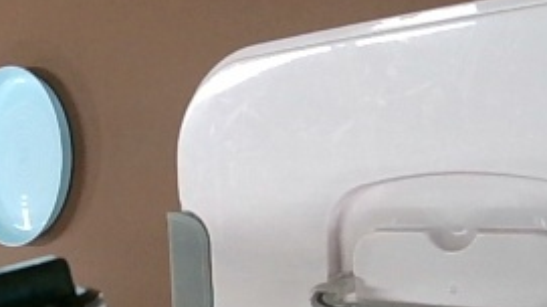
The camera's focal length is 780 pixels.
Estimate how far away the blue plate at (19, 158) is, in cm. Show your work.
True span ≈ 18.2 cm
Edge pixels: (17, 67), (17, 245)
Span in the image = 245 − 67 = 178 px
Depth = focal length × true span ÷ span in the image = 780 × 18.2 ÷ 178 = 79.8 cm
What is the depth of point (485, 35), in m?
0.321
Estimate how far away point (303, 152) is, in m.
0.384
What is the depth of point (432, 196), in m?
0.337
